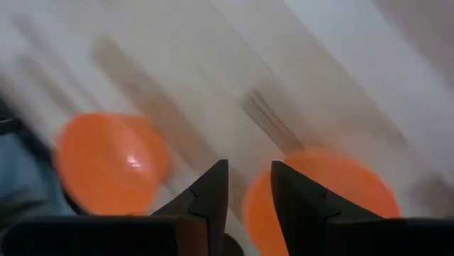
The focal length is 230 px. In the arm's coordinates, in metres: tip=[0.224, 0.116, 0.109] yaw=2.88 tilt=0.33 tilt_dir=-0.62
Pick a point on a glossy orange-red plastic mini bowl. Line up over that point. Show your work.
Glossy orange-red plastic mini bowl: pixel (112, 162)
Going straight down, the gripper lands at: (280, 118)
Gap right in the picture ≈ -0.204 m
Gap up in the picture ≈ -0.067 m
Picture right, in the arm's axes = (cos(yaw), sin(yaw)) = (cos(2.88), sin(2.88)) = (-0.966, 0.259)
Picture up, in the arm's axes = (-sin(yaw), cos(yaw)) = (-0.259, -0.966)
Move = gap right × picture right + gap up × picture up = -0.204 × (-0.966, 0.259) + (-0.067) × (-0.259, -0.966) = (0.214, 0.012) m
Target = tip + move = (0.224, 0.116) + (0.214, 0.012) = (0.438, 0.128) m
Distance to move = √(0.214² + 0.012²) = 0.214 m
Lined up already (within 0.02 m)? 0.214 ≥ 0.02, so no
